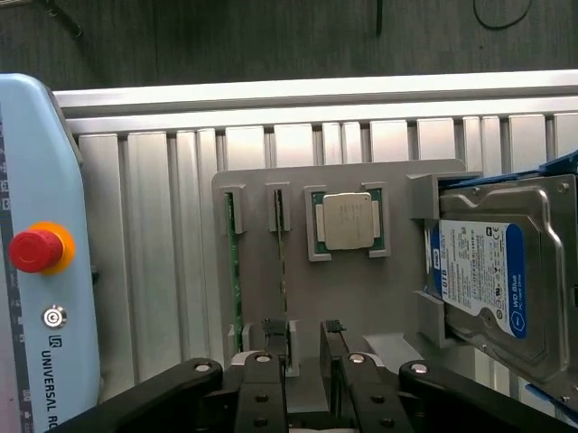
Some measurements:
### Which one is farther, camera-wise: the red stop button at pixel 35,249 or the flat grey parts tray at pixel 379,298?
Looks like the flat grey parts tray.

### Along the viewing direction, how far away is the pale blue teach pendant at pixel 45,161?
The pale blue teach pendant at pixel 45,161 sits about 0.247 m away.

### In this picture, how far from the camera is the square silver processor chip at pixel 348,220?
Its depth is about 0.274 m.

### Distance from the pale blue teach pendant at pixel 45,161 to the spot at pixel 15,58?
Best guess: 1.194 m.

### The spot at pixel 15,58 — depth?
Approximately 1.105 m.

